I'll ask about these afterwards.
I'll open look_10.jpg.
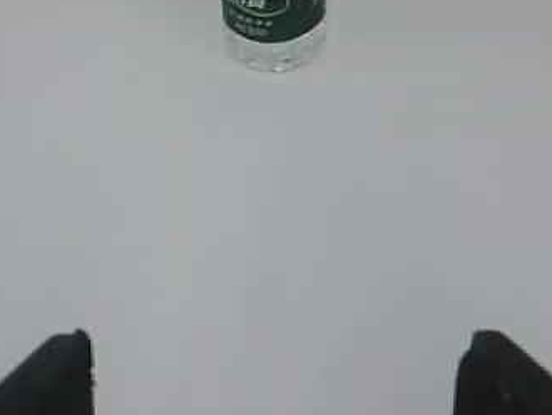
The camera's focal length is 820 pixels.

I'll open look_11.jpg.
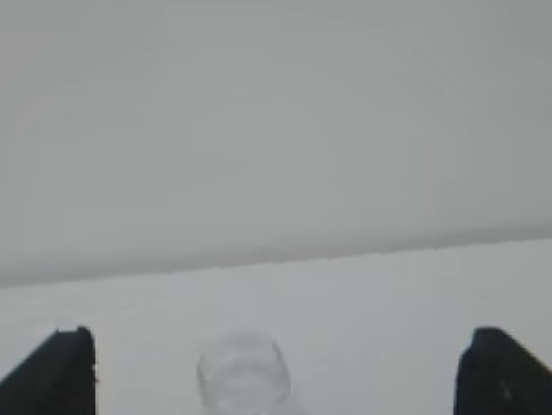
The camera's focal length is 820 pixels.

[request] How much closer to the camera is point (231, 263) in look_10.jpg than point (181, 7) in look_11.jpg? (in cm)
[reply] 13.7 centimetres
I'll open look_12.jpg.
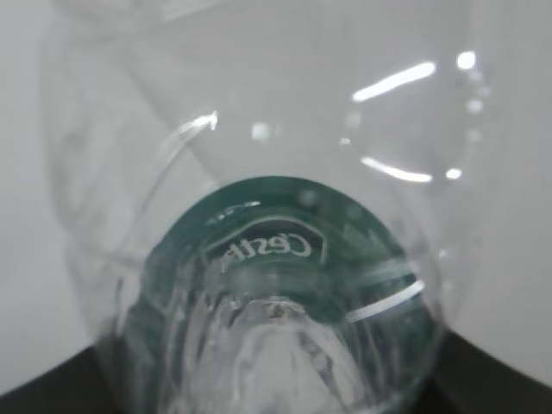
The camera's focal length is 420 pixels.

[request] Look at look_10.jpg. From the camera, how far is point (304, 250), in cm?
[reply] about 39.3 centimetres
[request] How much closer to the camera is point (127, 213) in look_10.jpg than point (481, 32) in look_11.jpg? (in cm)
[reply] 12.2 centimetres
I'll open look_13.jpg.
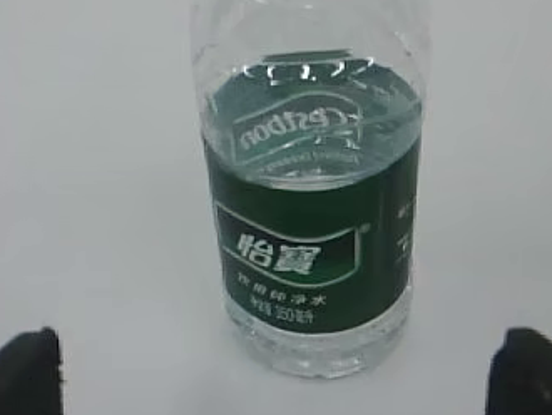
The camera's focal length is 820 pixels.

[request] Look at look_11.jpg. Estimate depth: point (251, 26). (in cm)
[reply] about 53.1 centimetres
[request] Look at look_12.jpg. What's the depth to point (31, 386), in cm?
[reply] about 6.6 centimetres
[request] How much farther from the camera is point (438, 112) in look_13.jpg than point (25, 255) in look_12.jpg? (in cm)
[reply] 8.3 centimetres
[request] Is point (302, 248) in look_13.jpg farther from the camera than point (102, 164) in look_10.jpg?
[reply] no
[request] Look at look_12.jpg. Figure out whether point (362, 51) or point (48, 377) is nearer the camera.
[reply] point (48, 377)
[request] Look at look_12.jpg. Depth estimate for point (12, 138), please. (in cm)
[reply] about 30.3 centimetres
